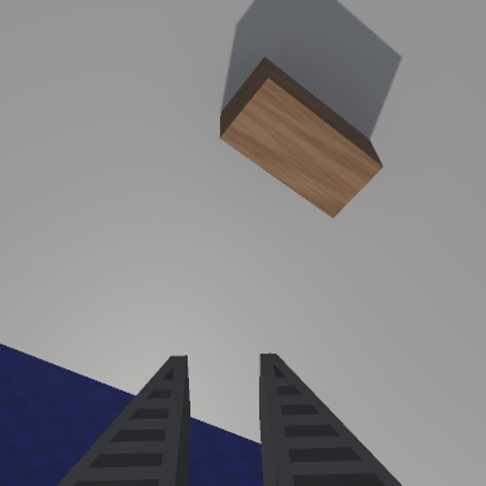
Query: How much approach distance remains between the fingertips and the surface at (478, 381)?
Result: 0.123 m.
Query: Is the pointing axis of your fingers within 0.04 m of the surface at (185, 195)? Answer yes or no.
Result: Yes.
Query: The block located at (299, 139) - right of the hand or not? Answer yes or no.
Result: Yes.
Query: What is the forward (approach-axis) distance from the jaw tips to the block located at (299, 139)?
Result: 0.099 m.
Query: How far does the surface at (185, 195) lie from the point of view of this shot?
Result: 0.242 m.
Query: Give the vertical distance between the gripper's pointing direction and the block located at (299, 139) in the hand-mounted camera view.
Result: Up 0.013 m.
